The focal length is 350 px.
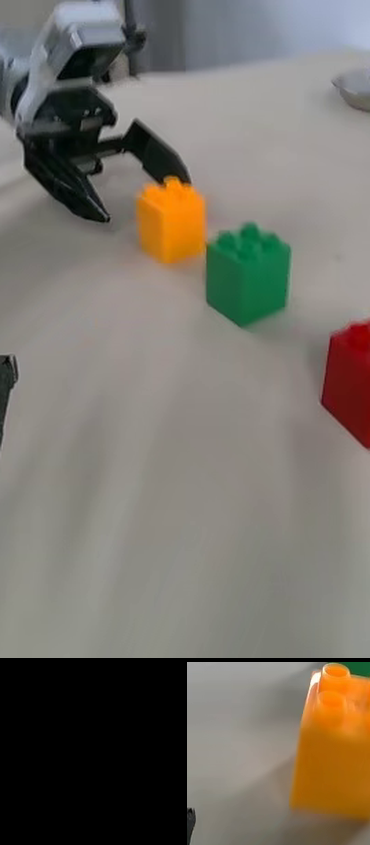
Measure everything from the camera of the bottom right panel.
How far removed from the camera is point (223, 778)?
13.5 centimetres

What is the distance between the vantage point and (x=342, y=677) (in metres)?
0.118

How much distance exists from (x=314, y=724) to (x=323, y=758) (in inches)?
0.48

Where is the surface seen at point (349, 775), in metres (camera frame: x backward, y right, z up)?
(-0.111, 0.022, -0.007)

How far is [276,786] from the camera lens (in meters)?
0.132

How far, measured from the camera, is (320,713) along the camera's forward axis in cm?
10.3

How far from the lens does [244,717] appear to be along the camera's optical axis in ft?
0.530

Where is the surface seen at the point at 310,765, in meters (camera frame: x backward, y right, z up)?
(-0.112, 0.010, -0.004)

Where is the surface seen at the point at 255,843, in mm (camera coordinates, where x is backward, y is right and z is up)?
(-114, -8, -30)

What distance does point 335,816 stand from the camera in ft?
0.411

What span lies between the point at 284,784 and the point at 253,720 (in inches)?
1.55

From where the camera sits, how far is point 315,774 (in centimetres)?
11.4

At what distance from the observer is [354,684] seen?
119 millimetres

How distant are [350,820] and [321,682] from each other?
48mm

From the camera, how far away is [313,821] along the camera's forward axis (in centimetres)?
12.4
